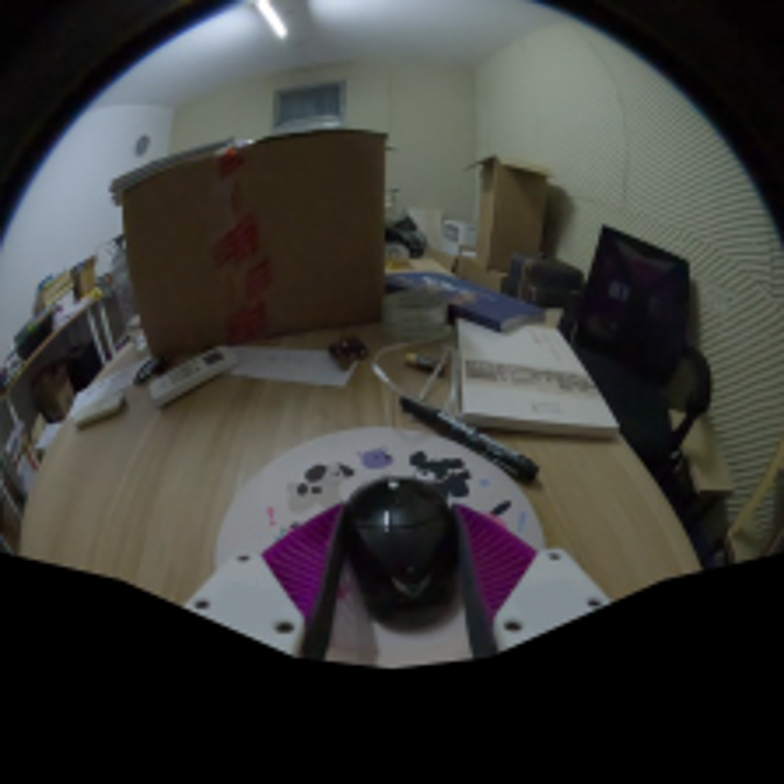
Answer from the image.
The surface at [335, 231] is 159 mm above the table.
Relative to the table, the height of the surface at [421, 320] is 36 mm.
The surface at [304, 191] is 223 mm above the table.
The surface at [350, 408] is 0 mm above the table.
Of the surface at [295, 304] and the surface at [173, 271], the surface at [173, 271] is higher.
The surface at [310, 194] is 217 mm above the table.
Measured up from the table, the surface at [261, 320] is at 35 mm.
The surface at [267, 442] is 0 mm above the table.
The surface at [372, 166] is 256 mm above the table.
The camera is 194 mm above the table.
